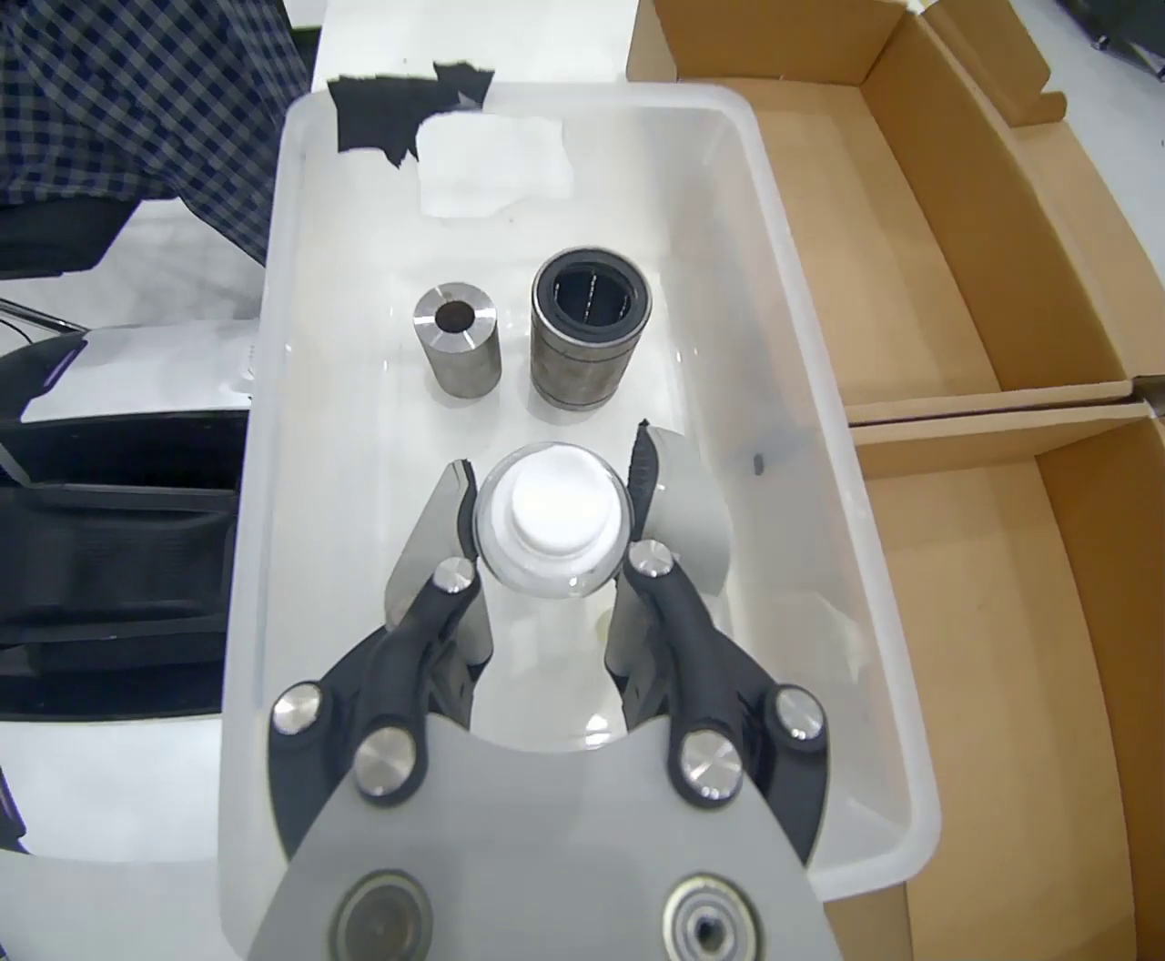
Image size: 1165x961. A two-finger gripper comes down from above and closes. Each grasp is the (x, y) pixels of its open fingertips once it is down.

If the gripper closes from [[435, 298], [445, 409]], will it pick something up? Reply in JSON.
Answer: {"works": true}

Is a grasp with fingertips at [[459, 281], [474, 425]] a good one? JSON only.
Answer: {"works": true}

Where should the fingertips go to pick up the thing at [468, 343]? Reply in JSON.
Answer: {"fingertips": [[454, 422], [495, 288]]}

